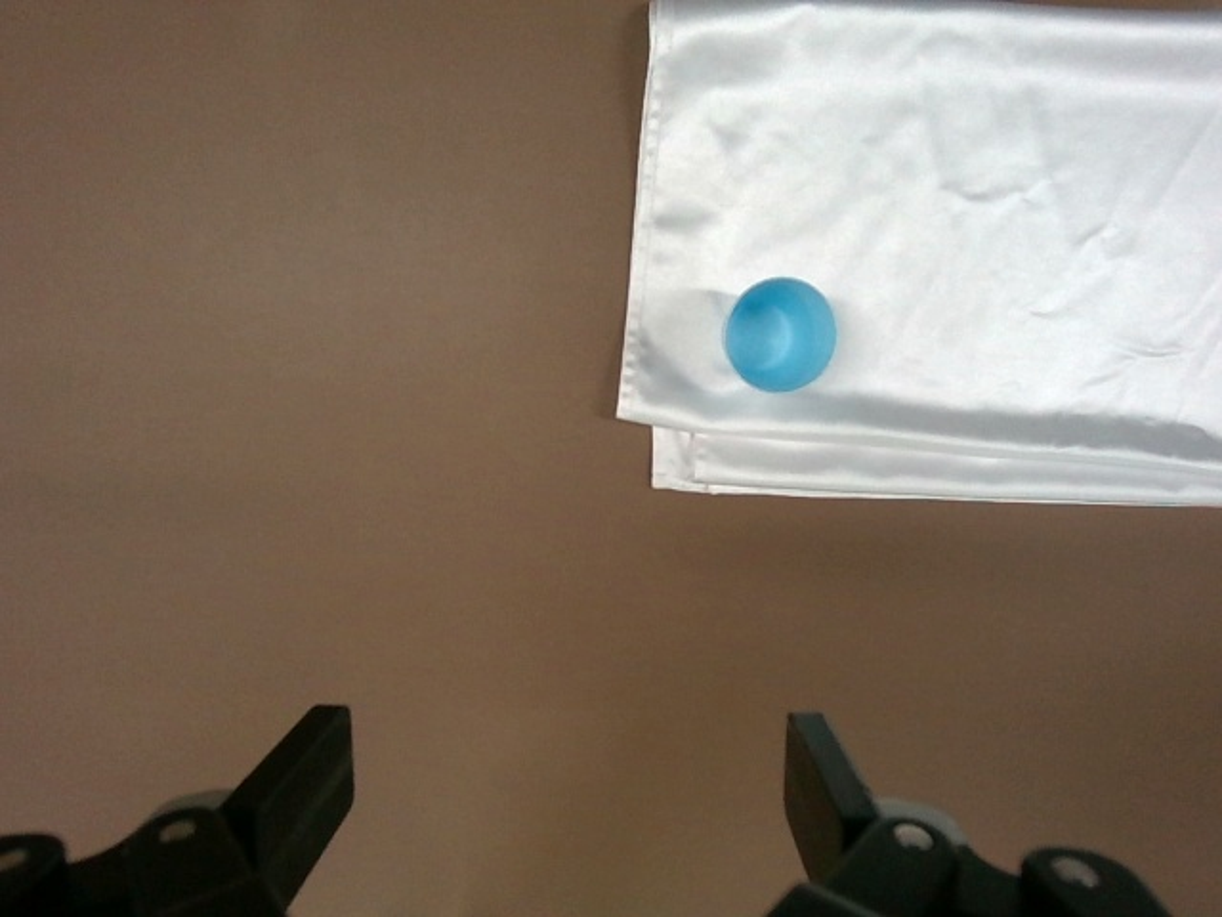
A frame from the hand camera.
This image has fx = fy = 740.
1. How wide is the cup from the gripper's point of view?
2.8 in.
2. Please report the distance between the lens and the cup.
19.0 in.
